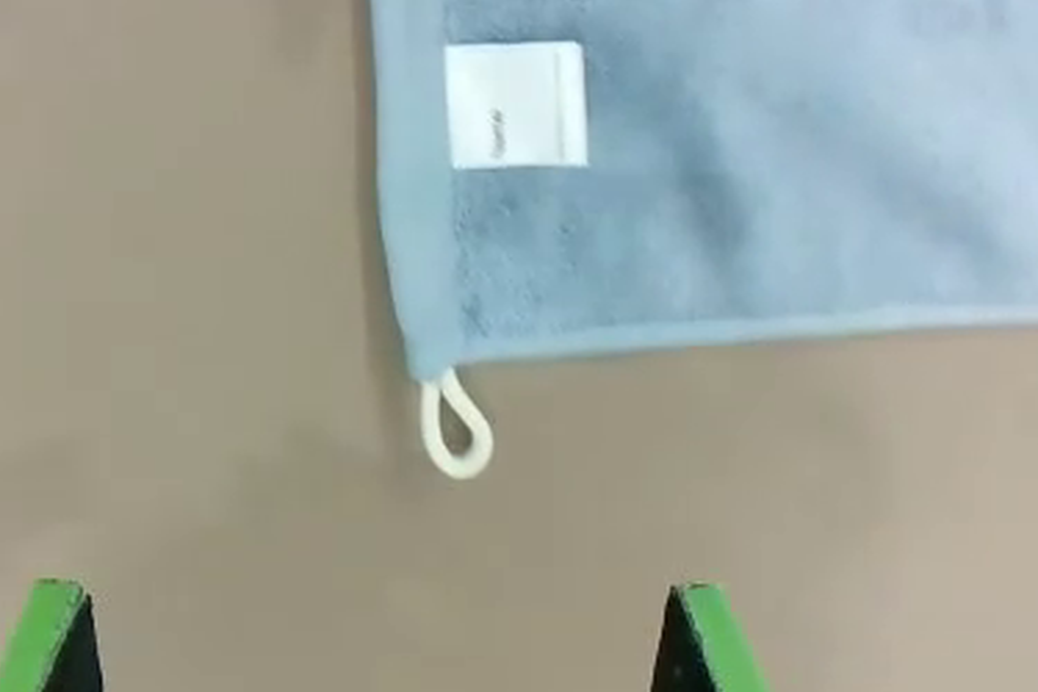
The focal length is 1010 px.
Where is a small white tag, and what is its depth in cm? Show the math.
Pixel: (516, 95)
Edge pixels: (514, 46), (519, 165)
Size in pixels = √((519 - 514)² + (165 - 46)²) = 119 px
Real size ≈ 3.0 cm
Distance = focal length × real size / size in pixels = 1010 × 3.0 / 119 = 25.5 cm
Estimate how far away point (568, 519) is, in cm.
28.8
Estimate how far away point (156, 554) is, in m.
0.269
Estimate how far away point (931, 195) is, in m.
0.278
